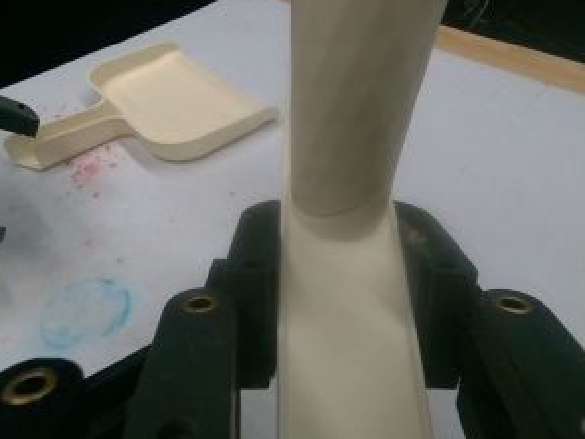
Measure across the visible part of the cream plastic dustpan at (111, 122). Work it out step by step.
Actual span ~ 18.4 cm
Endpoints: (10, 156), (226, 84)
Span in the image = sqrt((226 - 10)**2 + (156 - 84)**2) = 228 px
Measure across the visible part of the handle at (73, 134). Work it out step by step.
Actual span ~ 8.6 cm
Endpoints: (11, 158), (121, 117)
Span in the image = sqrt((121 - 11)**2 + (158 - 117)**2) = 117 px
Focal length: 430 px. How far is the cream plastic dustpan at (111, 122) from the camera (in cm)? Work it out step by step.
Depth = focal length * actual span / span in the image = 430 * 18.4 / 228 = 34.7 cm
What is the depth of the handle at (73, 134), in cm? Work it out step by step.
Depth = focal length * actual span / span in the image = 430 * 8.6 / 117 = 31.6 cm
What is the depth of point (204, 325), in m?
0.067
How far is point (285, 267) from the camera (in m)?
0.090
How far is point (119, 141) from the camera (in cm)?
34.4
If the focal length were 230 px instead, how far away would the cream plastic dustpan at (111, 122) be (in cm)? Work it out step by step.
Depth = focal length * actual span / span in the image = 230 * 18.4 / 228 = 18.6 cm
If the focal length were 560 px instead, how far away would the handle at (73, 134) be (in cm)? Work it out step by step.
Depth = focal length * actual span / span in the image = 560 * 8.6 / 117 = 41.2 cm
